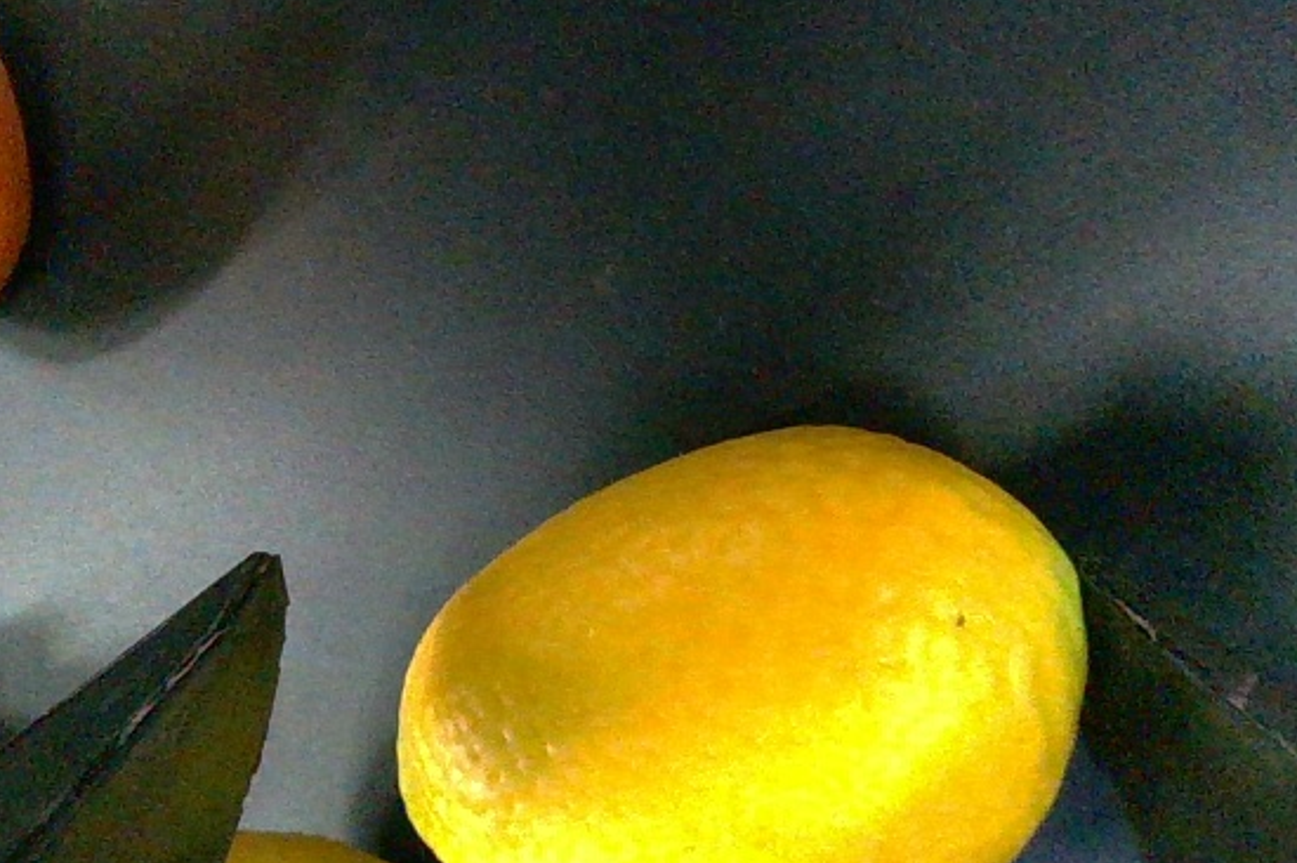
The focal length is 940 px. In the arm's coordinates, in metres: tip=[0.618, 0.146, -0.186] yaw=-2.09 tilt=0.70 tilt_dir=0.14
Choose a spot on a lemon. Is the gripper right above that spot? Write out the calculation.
Lemon: pixel (748, 675)
Where the gripper would land: (658, 592)
Gap right in the image ≈ 0.014 m
Gap up in the image ≈ -0.004 m
Image right, in the arm's axes = (cos(yaw), sin(yaw)) = (cos(-2.09), sin(-2.09)) = (-0.496, -0.868)
Image up, in the arm's axes = (-sin(yaw), cos(yaw)) = (0.868, -0.496)
Move = gap right × image right + gap up × image up = 0.014 × (-0.496, -0.868) + (-0.004) × (0.868, -0.496) = (-0.010, -0.010) m
New position = tip + move = (0.618, 0.146) + (-0.010, -0.010) = (0.608, 0.136) m
Distance to move = √((-0.010)² + (-0.010)²) = 0.014 m
Lined up (within 0.02 m)? 0.014 < 0.02, so yes
